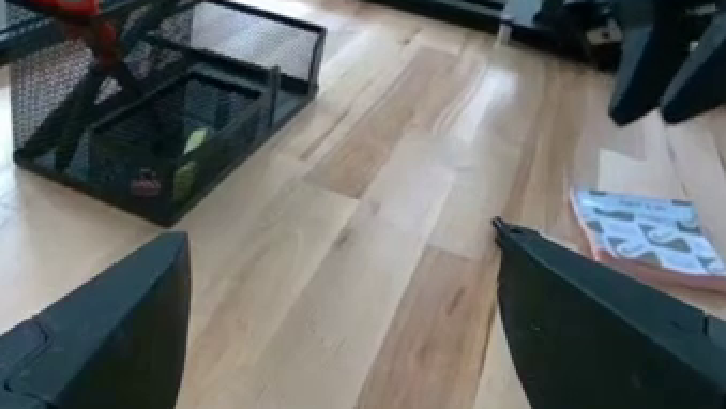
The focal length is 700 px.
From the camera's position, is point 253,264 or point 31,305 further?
point 253,264

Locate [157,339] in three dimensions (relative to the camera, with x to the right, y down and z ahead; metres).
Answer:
(-0.025, 0.016, 0.083)

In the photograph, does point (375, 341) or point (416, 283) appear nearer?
point (375, 341)

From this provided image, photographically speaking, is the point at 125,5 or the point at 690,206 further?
the point at 690,206

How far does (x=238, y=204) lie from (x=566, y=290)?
288 mm

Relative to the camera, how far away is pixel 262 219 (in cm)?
35.5

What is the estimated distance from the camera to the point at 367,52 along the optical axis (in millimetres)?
580

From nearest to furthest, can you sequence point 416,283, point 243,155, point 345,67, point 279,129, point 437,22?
point 416,283, point 243,155, point 279,129, point 345,67, point 437,22

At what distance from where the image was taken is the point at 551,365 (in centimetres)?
9.4

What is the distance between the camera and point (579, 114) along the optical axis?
1.778 ft

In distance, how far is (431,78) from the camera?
1.811ft

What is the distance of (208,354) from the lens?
0.274m

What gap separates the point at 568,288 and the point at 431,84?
0.468 metres

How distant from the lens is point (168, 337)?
0.088 metres

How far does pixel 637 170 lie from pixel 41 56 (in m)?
0.375

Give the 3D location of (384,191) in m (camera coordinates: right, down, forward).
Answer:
(0.011, -0.008, 0.399)

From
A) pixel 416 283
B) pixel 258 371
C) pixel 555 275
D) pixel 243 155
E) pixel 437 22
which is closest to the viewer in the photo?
pixel 555 275

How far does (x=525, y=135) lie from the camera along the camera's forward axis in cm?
49.3

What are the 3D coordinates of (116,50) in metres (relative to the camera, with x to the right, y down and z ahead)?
(-0.126, -0.079, 0.338)

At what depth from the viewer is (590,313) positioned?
84 millimetres

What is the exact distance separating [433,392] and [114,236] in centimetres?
16.0

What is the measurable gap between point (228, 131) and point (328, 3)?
13.80 inches

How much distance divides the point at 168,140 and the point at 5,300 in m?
0.137
